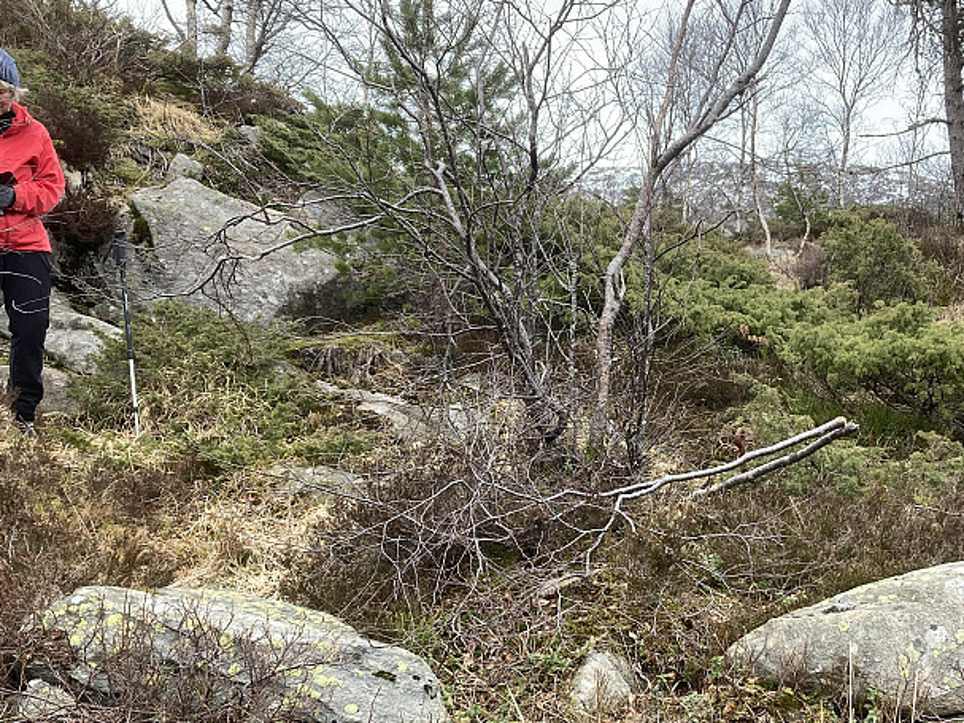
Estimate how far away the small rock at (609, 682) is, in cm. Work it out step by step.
Edge pixels: (570, 684), (641, 684)
Real size ≈ 26.5 cm
Apparent size = 641 - 570 = 71 px
Focal length ≈ 790 px
Distance from the camera = focal length * real size / apparent size = 790 * 26.5 / 71 = 294.9 cm
